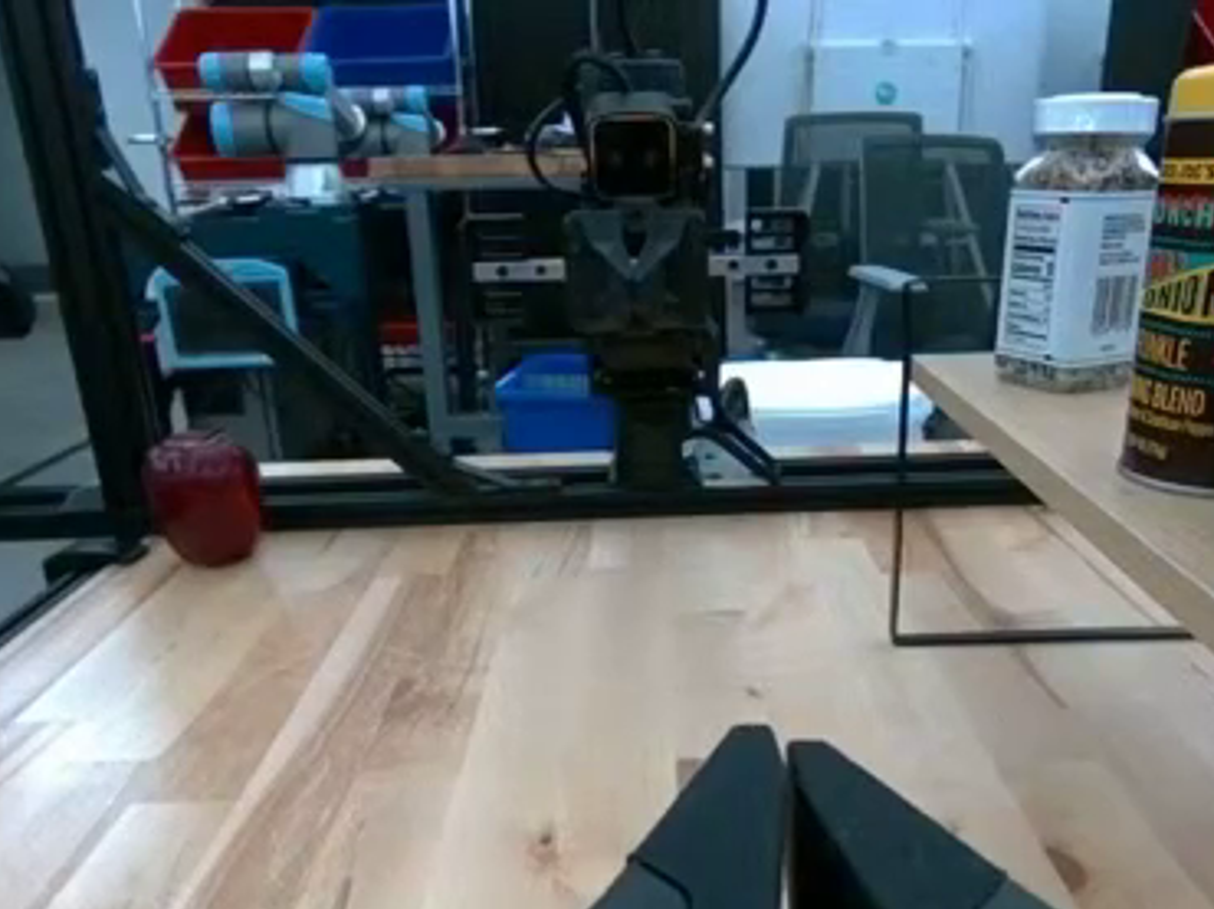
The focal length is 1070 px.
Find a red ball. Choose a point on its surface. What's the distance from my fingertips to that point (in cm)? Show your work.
Where the fingertips would meet: pixel (787, 780), depth ≈ 10.9 cm
Red ball: pixel (201, 474), depth ≈ 66.2 cm
Ahead = object depth - fingertip depth = 66.2 - 10.9 = 55.3 cm
Right of the fingertips ≈ -31.2 cm
Down from the fingertips ≈ -9.7 cm
Straight-line distance = √(ahead² + right² + down²) = √(55.3² + (-31.2)² + (-9.7)²) = 64.2 cm
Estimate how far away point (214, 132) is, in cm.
245.3
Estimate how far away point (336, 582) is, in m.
0.653
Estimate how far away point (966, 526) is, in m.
0.725
